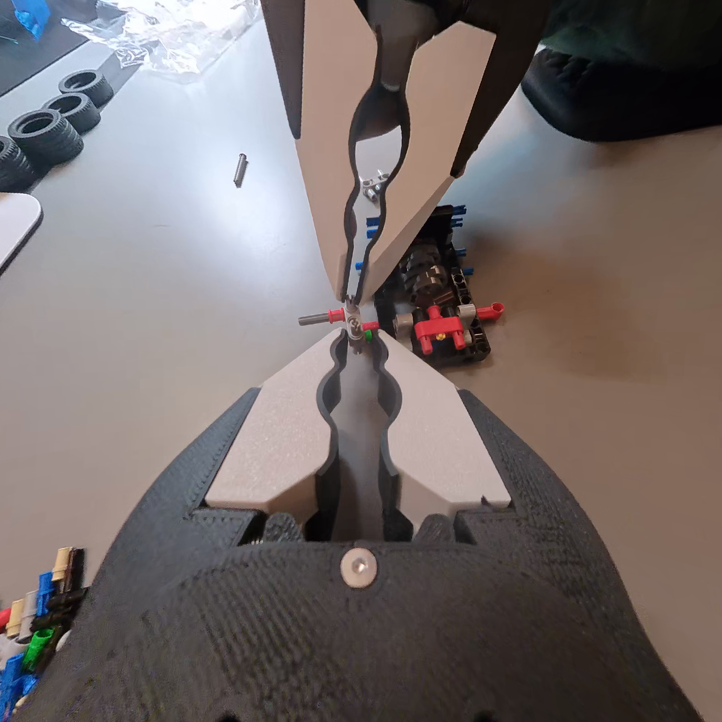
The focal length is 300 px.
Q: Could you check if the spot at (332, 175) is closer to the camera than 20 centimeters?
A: Yes
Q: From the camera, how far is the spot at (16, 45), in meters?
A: 0.312 meters
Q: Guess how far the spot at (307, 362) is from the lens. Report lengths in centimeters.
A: 10.8 centimeters
